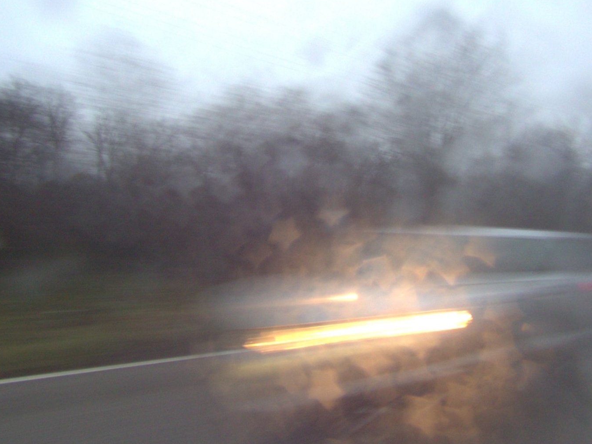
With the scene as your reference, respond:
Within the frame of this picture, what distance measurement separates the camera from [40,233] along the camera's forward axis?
992 cm

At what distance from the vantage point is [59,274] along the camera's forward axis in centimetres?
803

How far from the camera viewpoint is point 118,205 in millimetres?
9292

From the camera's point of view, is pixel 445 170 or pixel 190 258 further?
pixel 445 170

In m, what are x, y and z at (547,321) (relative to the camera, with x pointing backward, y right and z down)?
(-4.22, 2.41, 0.92)

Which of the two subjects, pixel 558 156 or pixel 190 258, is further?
pixel 558 156

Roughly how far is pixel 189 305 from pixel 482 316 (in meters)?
5.68

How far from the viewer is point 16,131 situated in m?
8.41

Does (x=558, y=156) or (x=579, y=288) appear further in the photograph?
(x=558, y=156)

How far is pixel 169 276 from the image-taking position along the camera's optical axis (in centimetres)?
889

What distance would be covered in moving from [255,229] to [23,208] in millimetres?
4842

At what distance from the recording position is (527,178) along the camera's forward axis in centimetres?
1769

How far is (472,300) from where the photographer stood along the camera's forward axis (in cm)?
413

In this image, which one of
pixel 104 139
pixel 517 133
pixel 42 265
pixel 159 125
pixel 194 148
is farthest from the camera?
pixel 517 133

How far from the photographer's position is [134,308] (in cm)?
775

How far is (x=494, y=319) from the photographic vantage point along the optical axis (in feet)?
13.4

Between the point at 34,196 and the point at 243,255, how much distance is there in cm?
441

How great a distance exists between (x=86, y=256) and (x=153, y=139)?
2.95 m

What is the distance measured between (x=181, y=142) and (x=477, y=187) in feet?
36.3

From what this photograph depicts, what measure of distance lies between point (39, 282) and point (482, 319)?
7346mm

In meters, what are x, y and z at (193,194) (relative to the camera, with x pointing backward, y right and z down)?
(-11.00, -2.64, -0.67)

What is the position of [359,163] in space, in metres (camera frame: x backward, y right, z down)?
(-13.30, 1.92, -1.71)

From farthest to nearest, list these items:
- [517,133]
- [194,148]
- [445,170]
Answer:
1. [517,133]
2. [445,170]
3. [194,148]
